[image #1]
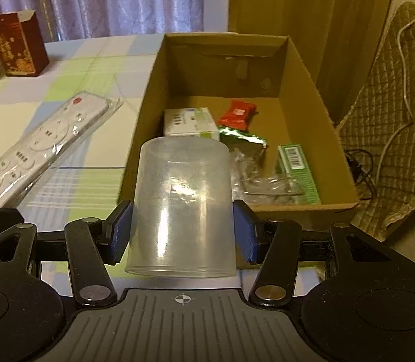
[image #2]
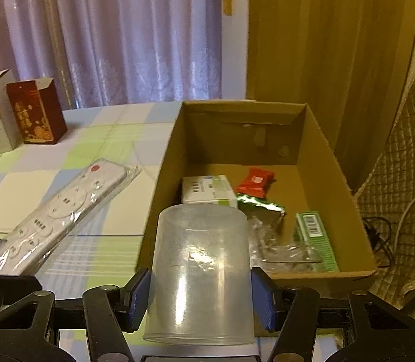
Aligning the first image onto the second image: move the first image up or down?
Down.
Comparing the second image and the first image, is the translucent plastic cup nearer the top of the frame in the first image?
Yes.
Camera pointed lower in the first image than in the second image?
Yes.
